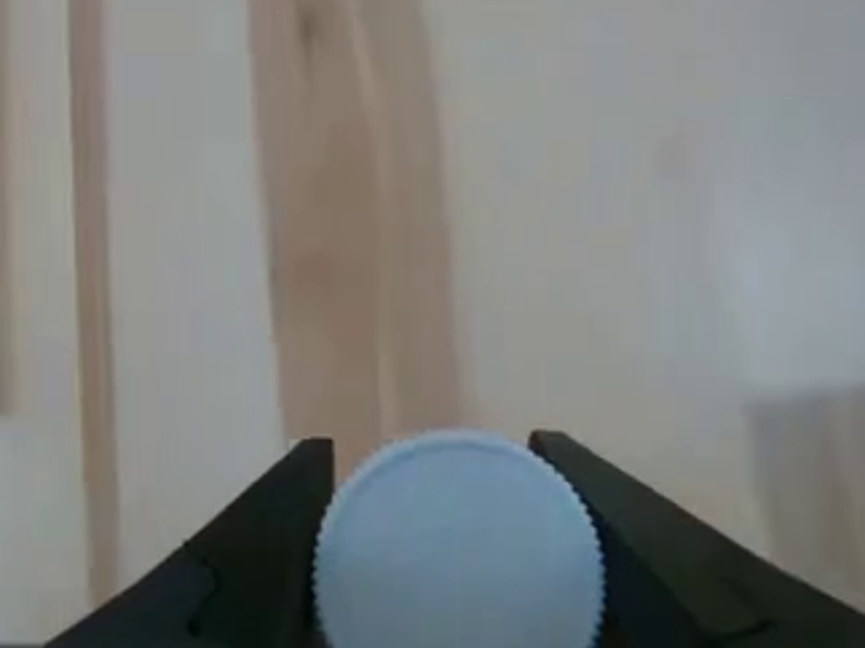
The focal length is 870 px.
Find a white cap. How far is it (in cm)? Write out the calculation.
Pixel: (459, 574)
Endpoints: (314, 581), (601, 581)
Size in the image = 601 - 314 = 287 px
Actual size ≈ 2.6 cm
Distance = focal length * actual size / size in the image = 870 * 2.6 / 287 = 7.9 cm
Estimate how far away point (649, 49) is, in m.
0.174
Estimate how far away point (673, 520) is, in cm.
7.9
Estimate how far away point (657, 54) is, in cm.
17.3
